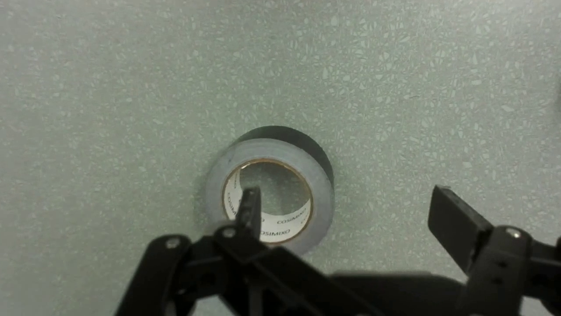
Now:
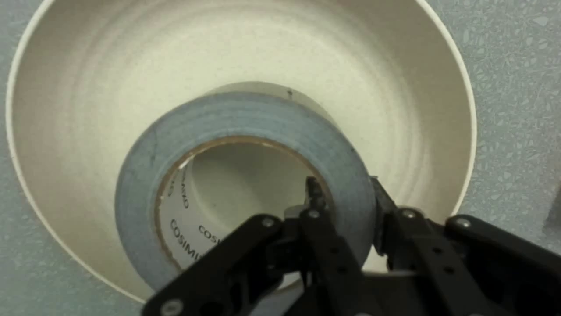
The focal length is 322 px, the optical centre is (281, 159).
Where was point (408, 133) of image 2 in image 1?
out of view
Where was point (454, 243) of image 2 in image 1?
on the gripper
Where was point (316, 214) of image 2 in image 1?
on the gripper
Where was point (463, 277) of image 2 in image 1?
on the gripper
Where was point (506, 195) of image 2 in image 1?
out of view
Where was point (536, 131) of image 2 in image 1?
out of view
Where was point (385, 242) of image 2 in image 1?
on the gripper
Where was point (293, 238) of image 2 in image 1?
on the gripper
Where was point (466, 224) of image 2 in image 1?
on the gripper
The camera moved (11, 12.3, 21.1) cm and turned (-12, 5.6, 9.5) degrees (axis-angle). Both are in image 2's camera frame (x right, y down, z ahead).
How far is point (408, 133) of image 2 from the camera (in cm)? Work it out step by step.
Same point in image 1: out of view, so can't triangulate
Depth: about 19.1 cm
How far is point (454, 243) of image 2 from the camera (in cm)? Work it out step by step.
Same point in image 1: it moves with the camera, so can't triangulate
Depth: about 11.6 cm
